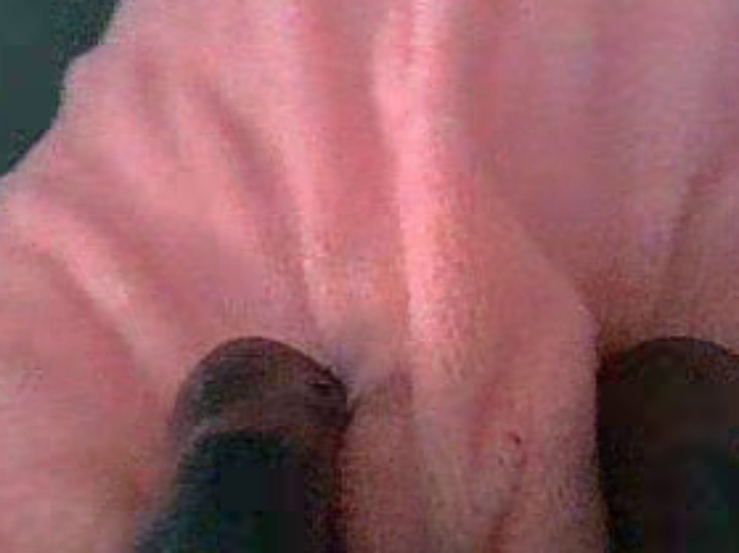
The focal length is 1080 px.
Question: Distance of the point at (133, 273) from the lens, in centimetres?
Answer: 12.2

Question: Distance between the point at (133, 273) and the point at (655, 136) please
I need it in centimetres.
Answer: 5.9

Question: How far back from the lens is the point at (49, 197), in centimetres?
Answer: 13.9

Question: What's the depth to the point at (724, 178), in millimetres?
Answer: 99

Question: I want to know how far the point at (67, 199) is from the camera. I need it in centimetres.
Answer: 13.6

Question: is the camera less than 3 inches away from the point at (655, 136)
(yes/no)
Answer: no

